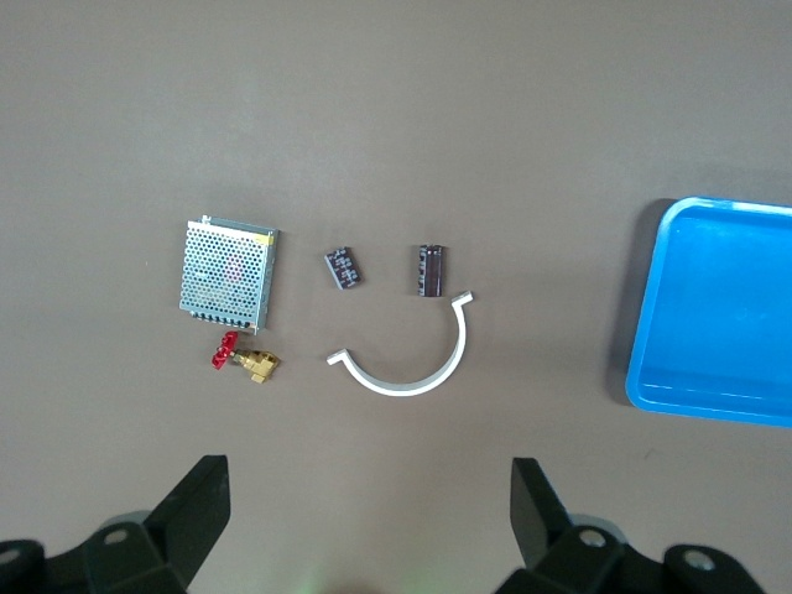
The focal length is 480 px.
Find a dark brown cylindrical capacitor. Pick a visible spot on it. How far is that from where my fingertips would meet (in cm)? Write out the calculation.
Where the fingertips would meet: at (369, 483), depth ~ 16.4 cm
Dark brown cylindrical capacitor: at (430, 254), depth ~ 57.6 cm
Ahead = object depth - fingertip depth = 57.6 - 16.4 = 41.2 cm
Right of the fingertips ~ 4.6 cm
Down from the fingertips ~ -12.0 cm
Distance = sqrt(ahead**2 + right**2 + down**2) = sqrt(41.2**2 + 4.6**2 + (-12.0)**2) = 43.2 cm
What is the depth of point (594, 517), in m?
0.656
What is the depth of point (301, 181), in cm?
58.9
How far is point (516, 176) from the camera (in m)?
0.578
